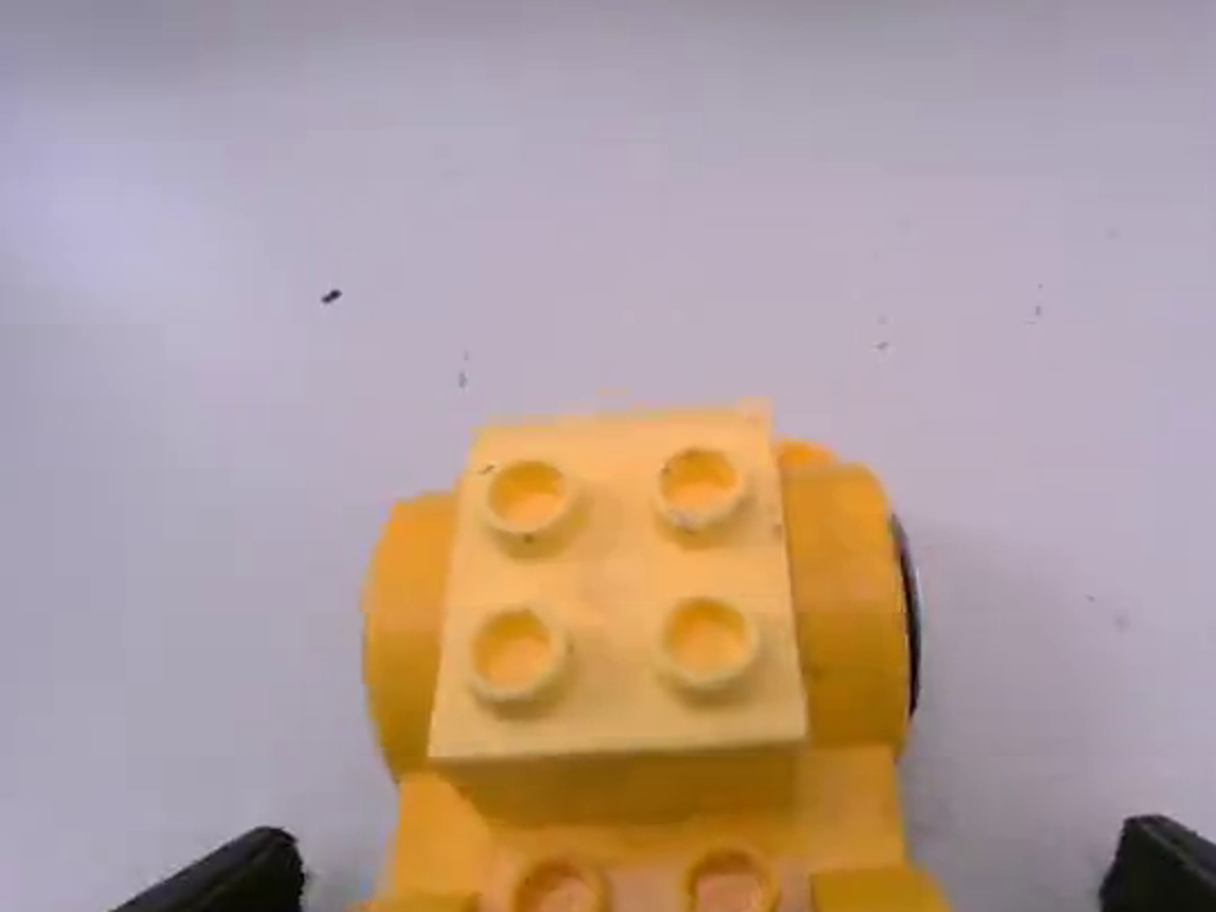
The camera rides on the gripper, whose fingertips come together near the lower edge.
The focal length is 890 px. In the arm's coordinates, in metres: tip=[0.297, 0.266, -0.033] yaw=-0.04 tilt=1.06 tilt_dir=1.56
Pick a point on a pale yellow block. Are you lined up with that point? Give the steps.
Pale yellow block: pixel (622, 588)
Going straight down, the gripper lands at: (711, 874)
Offset right in the picture ≈ -0.007 m
Offset up in the picture ≈ 0.016 m
Picture right, in the arm's axes = (cos(yaw), sin(yaw)) = (cos(-0.04), sin(-0.04)) = (0.999, -0.040)
Picture up, in the arm's axes = (-sin(yaw), cos(yaw)) = (0.040, 0.999)
Move = offset right × picture right + offset up × picture up = -0.007 × (0.999, -0.040) + 0.016 × (0.040, 0.999) = (-0.006, 0.016) m
Target = tip + move = (0.297, 0.266) + (-0.006, 0.016) = (0.291, 0.282) m
Length of the move = √((-0.006)² + 0.016²) = 0.017 m
Lined up (within 0.02 m)? 0.017 < 0.02, so yes
